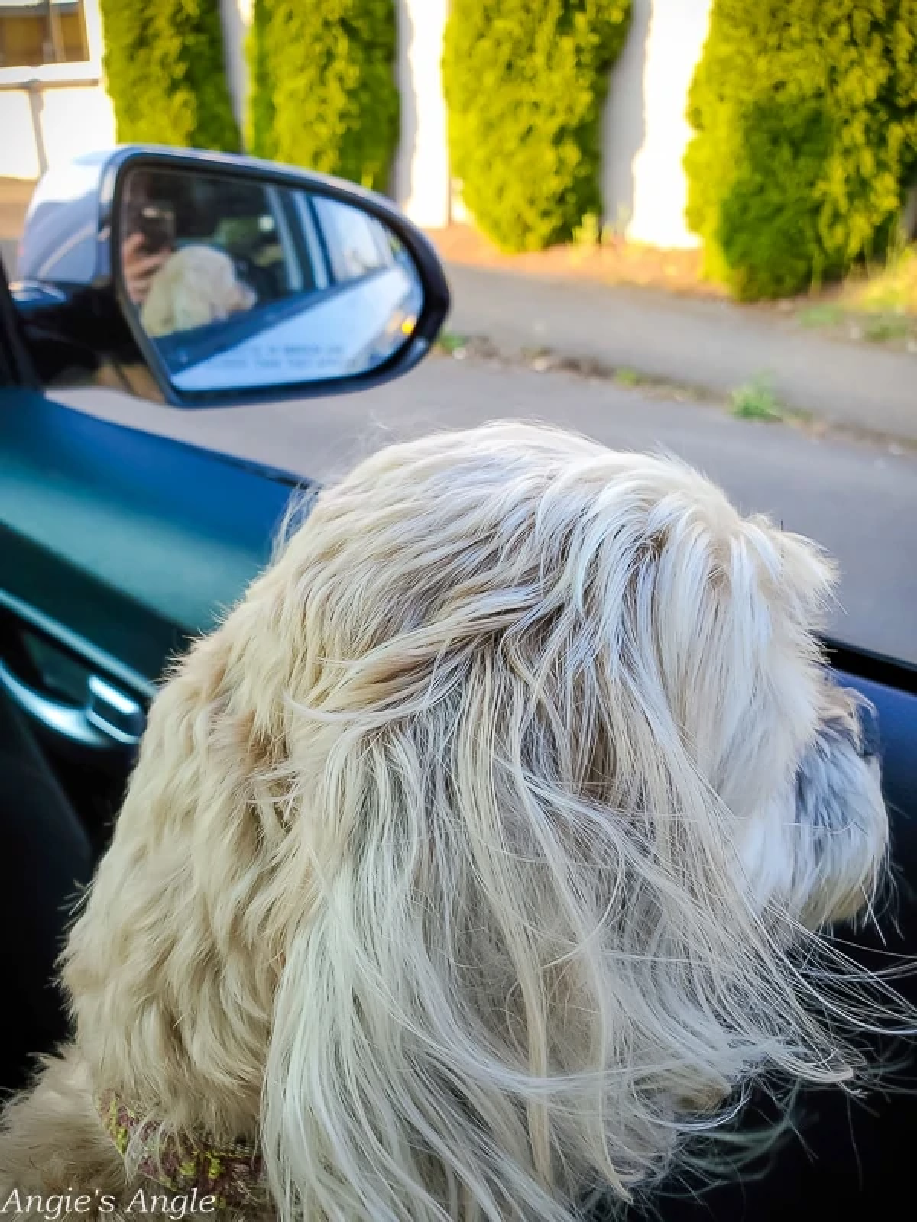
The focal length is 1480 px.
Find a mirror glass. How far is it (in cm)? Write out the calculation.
Pixel: (262, 280)
Edges: (121, 243), (414, 323)
Size in the image = √((414 - 121)² + (323 - 243)²) = 304 px
True size ≈ 16.9 cm
Depth = focal length × true size / size in the image = 1480 × 16.9 / 304 = 82.3 cm
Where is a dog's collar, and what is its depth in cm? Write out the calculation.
Pixel: (184, 1158)
Edges: (100, 1115), (265, 1196)
Size in the image = √((265 - 100)² + (1196 - 1115)²) = 184 px
True size ≈ 5.6 cm
Depth = focal length × true size / size in the image = 1480 × 5.6 / 184 = 45.0 cm
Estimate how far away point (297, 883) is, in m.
0.412
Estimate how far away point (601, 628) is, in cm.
42.6
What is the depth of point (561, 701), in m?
0.417
